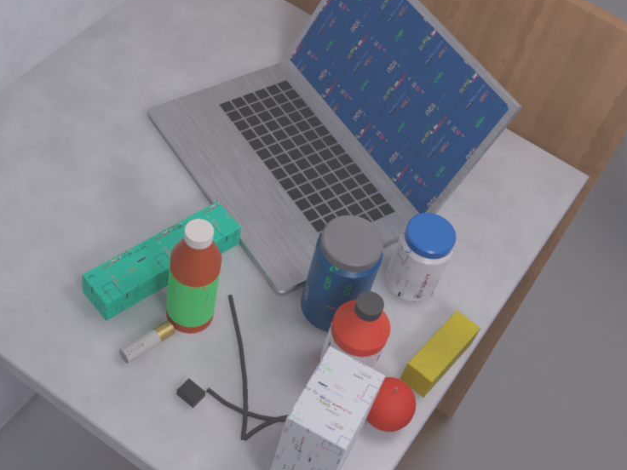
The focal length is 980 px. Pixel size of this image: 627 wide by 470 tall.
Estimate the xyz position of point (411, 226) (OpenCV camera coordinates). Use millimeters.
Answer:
(114, -9, 1154)

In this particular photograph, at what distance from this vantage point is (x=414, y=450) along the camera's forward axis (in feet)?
6.748

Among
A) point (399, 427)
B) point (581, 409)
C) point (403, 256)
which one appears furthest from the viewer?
point (581, 409)

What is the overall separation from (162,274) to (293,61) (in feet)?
1.376

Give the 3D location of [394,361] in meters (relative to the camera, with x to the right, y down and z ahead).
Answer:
(0.096, 0.150, 1.167)

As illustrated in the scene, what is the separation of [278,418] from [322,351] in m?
0.092

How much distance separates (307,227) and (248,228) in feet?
0.247

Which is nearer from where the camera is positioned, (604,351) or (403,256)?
(403,256)

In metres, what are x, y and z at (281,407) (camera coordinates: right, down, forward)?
(-0.036, 0.194, 1.108)

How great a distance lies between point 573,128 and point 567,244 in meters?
1.065

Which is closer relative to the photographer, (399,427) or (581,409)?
(399,427)

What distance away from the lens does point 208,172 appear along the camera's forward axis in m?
1.276

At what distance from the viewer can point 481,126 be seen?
1.211 meters

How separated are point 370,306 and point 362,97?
39.6cm

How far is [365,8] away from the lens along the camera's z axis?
1318 millimetres

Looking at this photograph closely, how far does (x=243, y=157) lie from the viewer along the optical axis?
4.270 feet

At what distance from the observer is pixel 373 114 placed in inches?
51.97

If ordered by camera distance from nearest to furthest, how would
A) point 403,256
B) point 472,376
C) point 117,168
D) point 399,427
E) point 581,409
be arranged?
1. point 399,427
2. point 403,256
3. point 117,168
4. point 472,376
5. point 581,409

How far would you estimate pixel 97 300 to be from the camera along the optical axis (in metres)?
1.123

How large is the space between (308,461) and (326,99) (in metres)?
0.580

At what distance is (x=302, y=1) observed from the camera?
1586 mm

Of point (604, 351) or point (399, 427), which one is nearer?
point (399, 427)

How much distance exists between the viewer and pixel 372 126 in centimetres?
132.2
